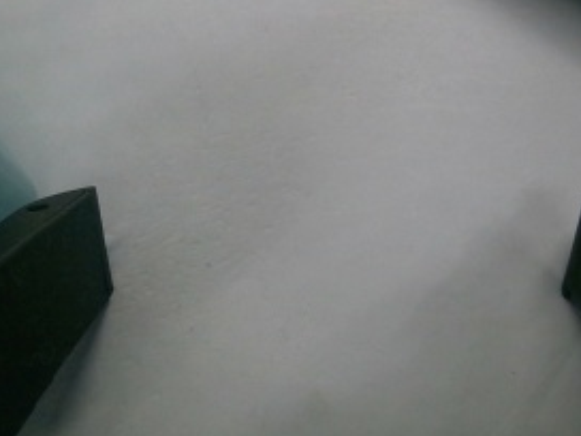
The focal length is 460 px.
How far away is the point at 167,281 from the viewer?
0.094 m

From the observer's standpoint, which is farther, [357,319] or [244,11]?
[244,11]

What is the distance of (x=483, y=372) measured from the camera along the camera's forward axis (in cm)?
8.6

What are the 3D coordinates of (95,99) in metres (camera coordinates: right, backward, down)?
(-0.047, -0.113, -0.029)

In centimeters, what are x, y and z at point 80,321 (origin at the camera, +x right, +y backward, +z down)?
(-3.4, -7.6, 1.7)

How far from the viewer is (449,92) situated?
0.113 m

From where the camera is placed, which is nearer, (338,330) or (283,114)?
(338,330)

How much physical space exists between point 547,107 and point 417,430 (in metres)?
0.082

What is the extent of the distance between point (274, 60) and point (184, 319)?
0.220 feet

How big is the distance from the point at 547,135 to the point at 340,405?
7.9cm

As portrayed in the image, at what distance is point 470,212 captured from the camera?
100 mm

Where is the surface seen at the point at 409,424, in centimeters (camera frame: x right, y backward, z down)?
(2.1, -8.3, 3.7)

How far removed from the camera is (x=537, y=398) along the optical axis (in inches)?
3.31

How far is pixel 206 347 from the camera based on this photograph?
0.292ft

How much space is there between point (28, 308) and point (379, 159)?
0.244 ft

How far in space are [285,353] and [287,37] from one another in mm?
80

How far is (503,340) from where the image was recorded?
0.088 m

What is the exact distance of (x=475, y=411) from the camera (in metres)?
0.083

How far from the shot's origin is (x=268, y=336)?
0.293 ft

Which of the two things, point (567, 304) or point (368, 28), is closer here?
point (567, 304)
